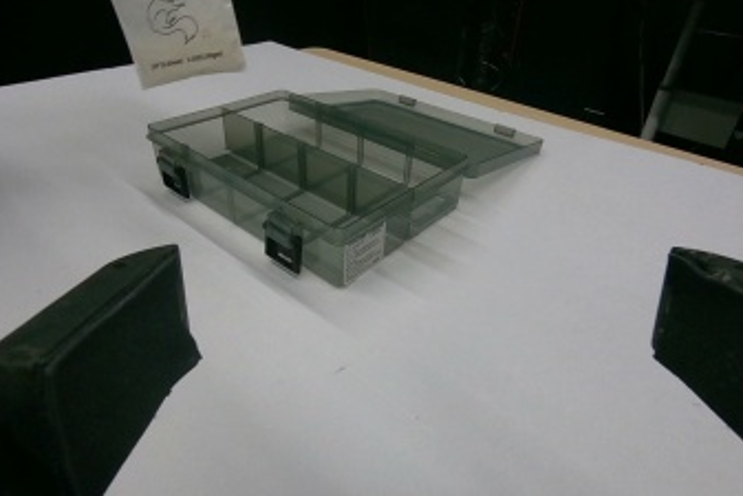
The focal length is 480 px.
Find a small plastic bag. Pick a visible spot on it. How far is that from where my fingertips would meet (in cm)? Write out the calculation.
Where the fingertips would meet: at (414, 259), depth: about 11.2 cm
Small plastic bag: at (170, 3), depth: about 28.9 cm
Ahead = object depth - fingertip depth = 28.9 - 11.2 = 17.7 cm
Right of the fingertips: about -13.4 cm
Down from the fingertips: about -14.5 cm
Straight-line distance = sqrt(ahead^2 + right^2 + down^2) = sqrt(17.7^2 + (-13.4)^2 + (-14.5)^2) = 26.5 cm
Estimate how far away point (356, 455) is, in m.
0.189
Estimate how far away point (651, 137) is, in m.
1.565
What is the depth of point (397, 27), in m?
1.678
